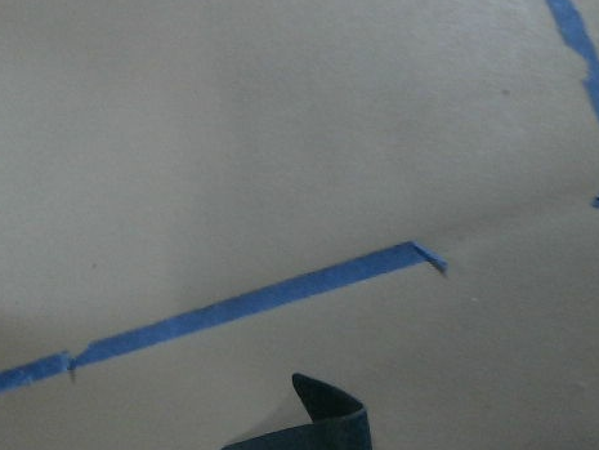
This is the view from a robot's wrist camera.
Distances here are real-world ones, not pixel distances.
The spot at pixel 365,431 and the spot at pixel 81,161 are 20 cm apart.
The spot at pixel 128,115 and the spot at pixel 424,80 are 15 cm apart.
The spot at pixel 31,203 and the spot at pixel 71,201 are 3 cm apart.
